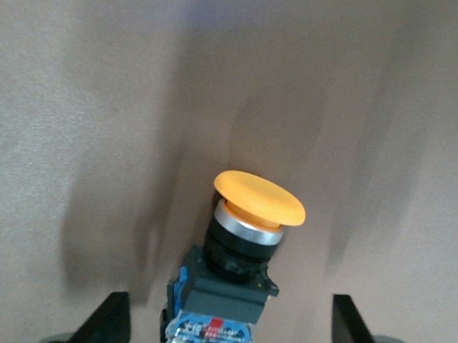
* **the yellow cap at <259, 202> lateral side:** right
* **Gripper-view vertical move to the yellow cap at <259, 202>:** up
